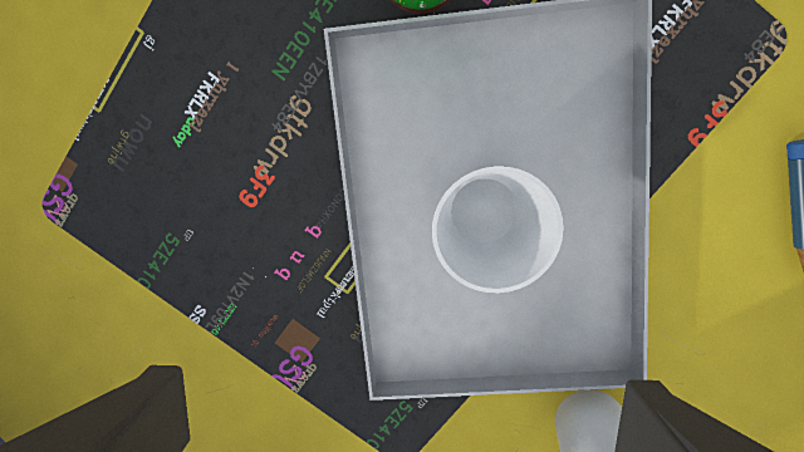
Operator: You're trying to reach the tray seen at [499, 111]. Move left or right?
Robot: Should be right.
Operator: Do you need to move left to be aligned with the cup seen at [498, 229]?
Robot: no
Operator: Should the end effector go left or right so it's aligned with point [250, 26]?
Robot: Easy: left.
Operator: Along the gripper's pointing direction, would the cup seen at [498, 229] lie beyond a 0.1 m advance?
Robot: yes
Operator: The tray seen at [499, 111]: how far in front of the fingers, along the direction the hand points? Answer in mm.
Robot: Around 278 mm forward.
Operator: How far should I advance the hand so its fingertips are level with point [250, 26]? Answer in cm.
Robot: Still 29.4 cm.
